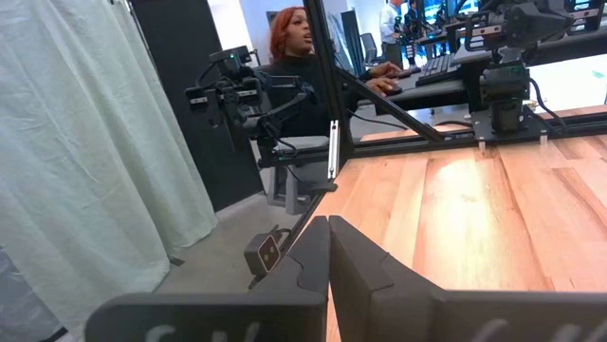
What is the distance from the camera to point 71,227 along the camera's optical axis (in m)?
1.75

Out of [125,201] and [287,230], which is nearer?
[287,230]

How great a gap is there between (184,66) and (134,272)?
5.339 ft

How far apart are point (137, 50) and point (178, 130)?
2.115 feet

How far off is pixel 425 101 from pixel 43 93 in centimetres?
195.5

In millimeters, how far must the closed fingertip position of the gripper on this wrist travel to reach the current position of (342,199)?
528

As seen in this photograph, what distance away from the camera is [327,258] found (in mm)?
73

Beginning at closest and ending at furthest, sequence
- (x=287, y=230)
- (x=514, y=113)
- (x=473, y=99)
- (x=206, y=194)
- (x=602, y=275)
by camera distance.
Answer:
(x=602, y=275) → (x=287, y=230) → (x=514, y=113) → (x=473, y=99) → (x=206, y=194)

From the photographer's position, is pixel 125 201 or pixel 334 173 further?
pixel 125 201

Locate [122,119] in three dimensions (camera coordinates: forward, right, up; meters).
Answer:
(2.019, -1.172, 0.352)

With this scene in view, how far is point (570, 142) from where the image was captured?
583 mm

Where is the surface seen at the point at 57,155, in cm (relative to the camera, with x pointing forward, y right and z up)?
(170.9, -136.3, 9.7)

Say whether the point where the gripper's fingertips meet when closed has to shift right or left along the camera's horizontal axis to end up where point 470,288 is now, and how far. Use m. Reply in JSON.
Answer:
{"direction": "right", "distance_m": 0.184}

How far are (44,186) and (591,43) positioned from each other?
2.34 m

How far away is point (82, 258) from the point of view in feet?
5.86

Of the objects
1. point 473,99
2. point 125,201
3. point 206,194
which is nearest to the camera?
point 473,99

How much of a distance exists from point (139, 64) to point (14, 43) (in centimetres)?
72.0

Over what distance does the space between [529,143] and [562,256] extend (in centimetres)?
35.1

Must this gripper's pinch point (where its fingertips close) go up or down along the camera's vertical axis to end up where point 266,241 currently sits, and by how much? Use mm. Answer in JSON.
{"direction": "down", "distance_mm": 85}

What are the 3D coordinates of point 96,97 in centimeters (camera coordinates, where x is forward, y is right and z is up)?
(192.8, -129.0, 47.5)

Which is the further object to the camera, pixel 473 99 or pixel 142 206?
pixel 142 206

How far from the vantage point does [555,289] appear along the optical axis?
12.55 inches

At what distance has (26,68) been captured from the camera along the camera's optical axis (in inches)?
63.90

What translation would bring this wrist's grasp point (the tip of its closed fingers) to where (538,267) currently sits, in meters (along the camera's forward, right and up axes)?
(0.240, 0.262, -0.090)

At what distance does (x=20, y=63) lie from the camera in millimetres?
1607

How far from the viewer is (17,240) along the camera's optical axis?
1561 mm

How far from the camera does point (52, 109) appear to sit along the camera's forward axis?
1709mm
